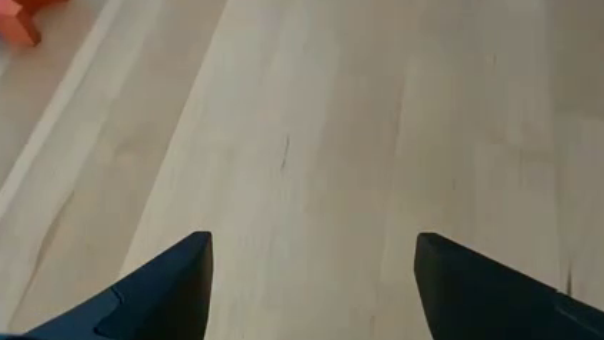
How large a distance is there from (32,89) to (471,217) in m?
0.300

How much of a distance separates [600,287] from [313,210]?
0.157 m

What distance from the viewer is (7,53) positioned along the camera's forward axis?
0.324 metres

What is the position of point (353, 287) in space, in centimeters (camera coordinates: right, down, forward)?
(2.7, 6.3, 25.1)

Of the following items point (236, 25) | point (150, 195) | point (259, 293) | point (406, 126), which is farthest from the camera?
point (236, 25)

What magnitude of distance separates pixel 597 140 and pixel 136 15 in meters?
0.327

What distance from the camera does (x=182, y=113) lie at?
302mm

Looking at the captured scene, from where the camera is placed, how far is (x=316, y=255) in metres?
0.259

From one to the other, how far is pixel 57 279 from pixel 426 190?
217 millimetres

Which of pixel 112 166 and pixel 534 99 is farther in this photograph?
pixel 534 99

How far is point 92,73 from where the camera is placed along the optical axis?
316 millimetres

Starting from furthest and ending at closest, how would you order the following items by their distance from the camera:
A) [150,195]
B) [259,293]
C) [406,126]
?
[406,126] > [150,195] > [259,293]

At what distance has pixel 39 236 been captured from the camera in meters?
0.257

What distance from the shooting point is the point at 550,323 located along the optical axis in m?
0.067

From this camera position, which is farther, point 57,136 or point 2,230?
point 57,136

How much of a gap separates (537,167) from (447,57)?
96 mm

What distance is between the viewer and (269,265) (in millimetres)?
255

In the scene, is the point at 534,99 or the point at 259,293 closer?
the point at 259,293

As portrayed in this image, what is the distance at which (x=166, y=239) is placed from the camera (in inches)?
10.21

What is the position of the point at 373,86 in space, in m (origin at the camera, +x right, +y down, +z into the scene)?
(0.047, -0.056, 0.317)

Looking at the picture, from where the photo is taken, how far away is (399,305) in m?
0.247

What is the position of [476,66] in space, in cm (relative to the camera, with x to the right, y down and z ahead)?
(11.8, -7.1, 32.7)

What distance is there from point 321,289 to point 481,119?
0.153m
